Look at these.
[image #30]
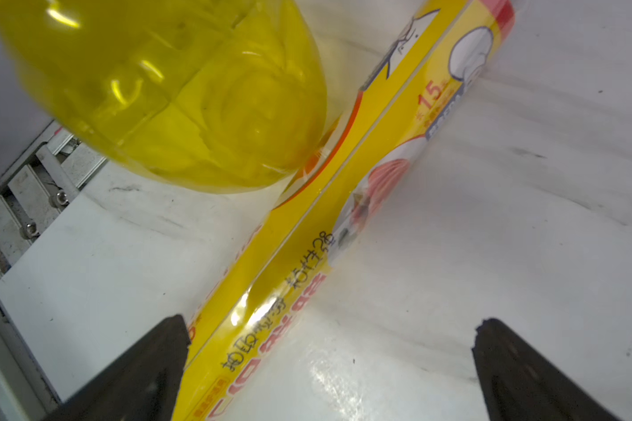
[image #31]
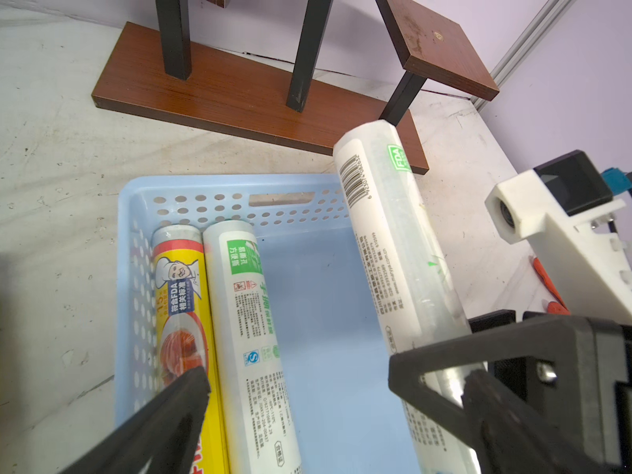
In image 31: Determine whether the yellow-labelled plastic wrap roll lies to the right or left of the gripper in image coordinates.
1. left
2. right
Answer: 1. left
